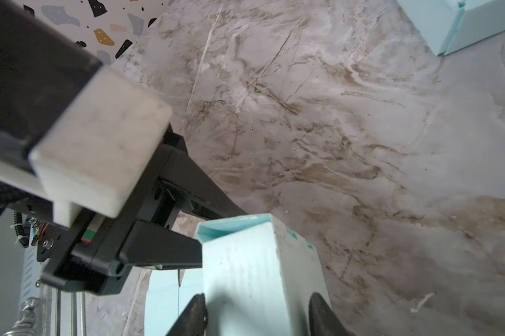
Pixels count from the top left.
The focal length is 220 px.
Please estimate the fingertips' distance from the box at (456,14).
A) 23 centimeters
B) 69 centimeters
C) 13 centimeters
D) 40 centimeters
A
